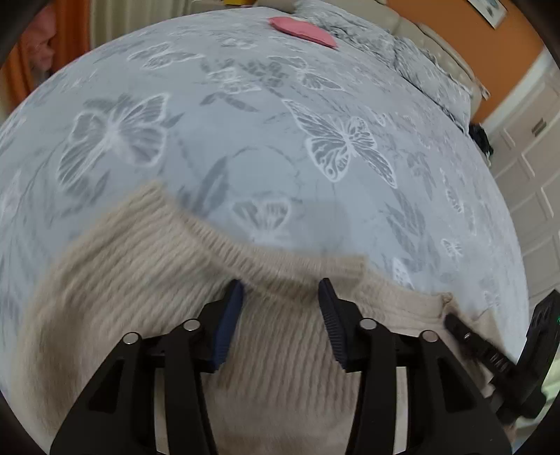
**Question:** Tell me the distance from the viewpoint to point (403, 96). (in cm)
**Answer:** Around 52.2 centimetres

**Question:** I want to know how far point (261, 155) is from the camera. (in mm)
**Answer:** Around 178 millimetres

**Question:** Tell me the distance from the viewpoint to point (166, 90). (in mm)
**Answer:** Around 183 millimetres

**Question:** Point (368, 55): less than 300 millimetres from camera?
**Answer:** Nope

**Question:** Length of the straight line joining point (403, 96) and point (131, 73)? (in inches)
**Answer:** Around 28.7 inches

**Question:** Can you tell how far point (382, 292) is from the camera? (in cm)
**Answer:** Around 14.7 centimetres

